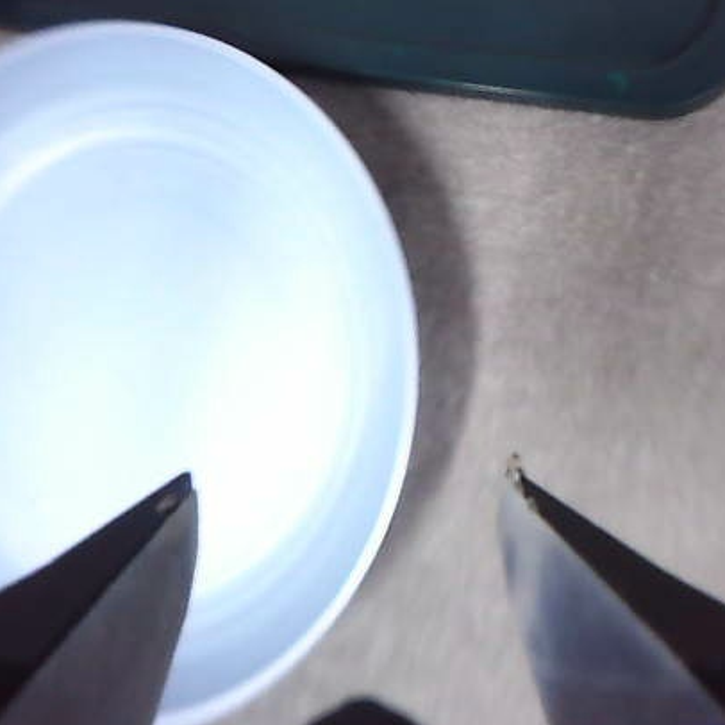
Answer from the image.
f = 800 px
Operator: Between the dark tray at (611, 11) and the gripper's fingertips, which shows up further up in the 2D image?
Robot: the dark tray at (611, 11)
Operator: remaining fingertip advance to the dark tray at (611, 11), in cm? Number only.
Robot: 12.5
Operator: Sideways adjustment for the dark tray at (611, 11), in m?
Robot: right: 0.068
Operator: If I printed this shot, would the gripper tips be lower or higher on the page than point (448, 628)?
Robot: higher
